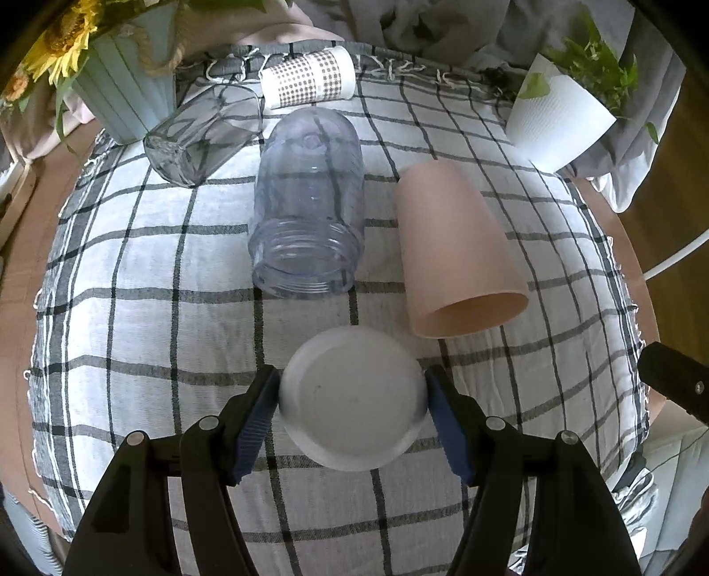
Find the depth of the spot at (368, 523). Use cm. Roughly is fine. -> 13 centimeters.
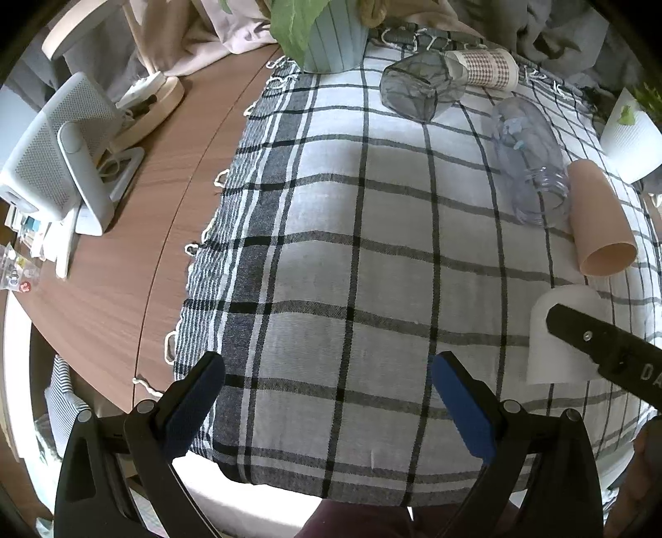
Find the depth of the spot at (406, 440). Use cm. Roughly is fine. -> 14 centimeters.
